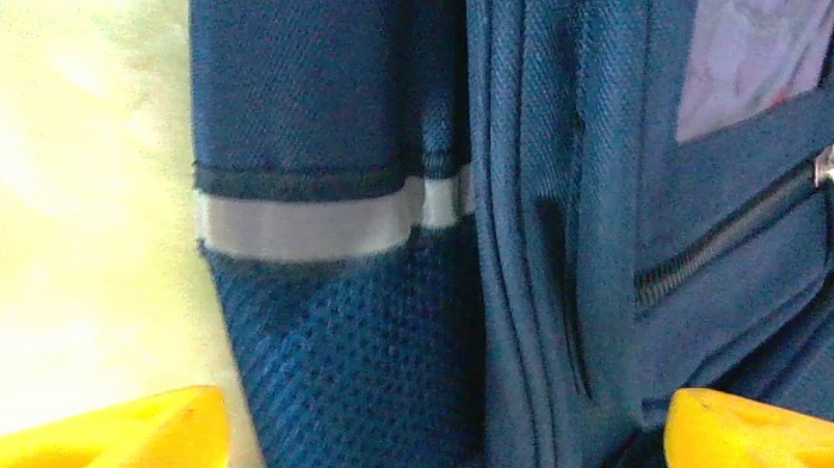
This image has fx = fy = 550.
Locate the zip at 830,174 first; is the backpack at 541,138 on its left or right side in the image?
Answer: left
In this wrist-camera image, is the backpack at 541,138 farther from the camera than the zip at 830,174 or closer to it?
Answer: closer
